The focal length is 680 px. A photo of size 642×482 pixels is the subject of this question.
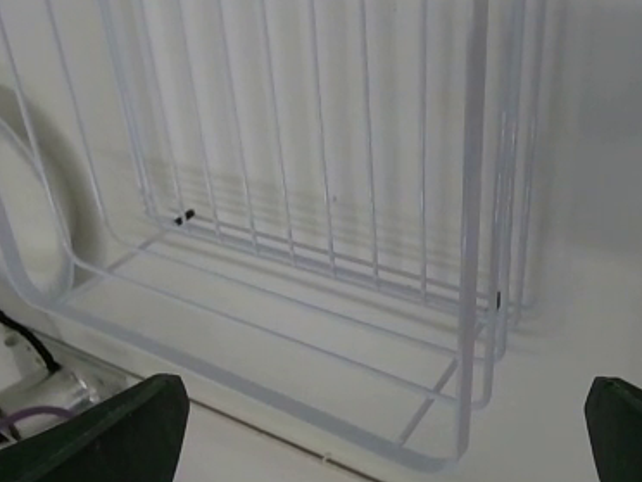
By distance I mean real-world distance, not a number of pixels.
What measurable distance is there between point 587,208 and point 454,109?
0.256 feet

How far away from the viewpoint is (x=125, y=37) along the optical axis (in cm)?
45.3

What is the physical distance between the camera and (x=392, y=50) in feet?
1.10

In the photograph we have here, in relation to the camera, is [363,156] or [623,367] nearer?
[623,367]

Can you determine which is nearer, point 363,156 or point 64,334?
point 363,156

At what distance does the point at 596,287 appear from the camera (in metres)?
0.31

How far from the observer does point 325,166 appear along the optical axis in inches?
15.30

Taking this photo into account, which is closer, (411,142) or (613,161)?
(613,161)

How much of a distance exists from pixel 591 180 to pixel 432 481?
0.24m

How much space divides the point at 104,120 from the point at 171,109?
7.6 cm

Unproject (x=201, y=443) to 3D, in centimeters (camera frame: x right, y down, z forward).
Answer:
(-10.5, 17.7, 59.8)

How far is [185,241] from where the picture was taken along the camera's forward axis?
0.50 metres

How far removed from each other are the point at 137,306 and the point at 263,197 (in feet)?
0.66

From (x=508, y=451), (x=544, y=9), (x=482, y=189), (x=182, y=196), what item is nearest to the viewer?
(x=544, y=9)

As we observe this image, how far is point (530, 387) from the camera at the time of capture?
360 millimetres

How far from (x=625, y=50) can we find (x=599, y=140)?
3.8cm

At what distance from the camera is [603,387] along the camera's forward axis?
0.13m

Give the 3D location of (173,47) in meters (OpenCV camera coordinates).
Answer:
(-0.087, -0.116, 0.428)

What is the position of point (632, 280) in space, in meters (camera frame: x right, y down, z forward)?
(0.144, 0.018, 0.300)

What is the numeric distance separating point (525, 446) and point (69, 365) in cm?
47.6

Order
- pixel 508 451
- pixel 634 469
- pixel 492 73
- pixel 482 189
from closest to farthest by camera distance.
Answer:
pixel 634 469, pixel 492 73, pixel 482 189, pixel 508 451

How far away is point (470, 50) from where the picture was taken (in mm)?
307

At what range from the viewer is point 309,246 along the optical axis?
1.387ft
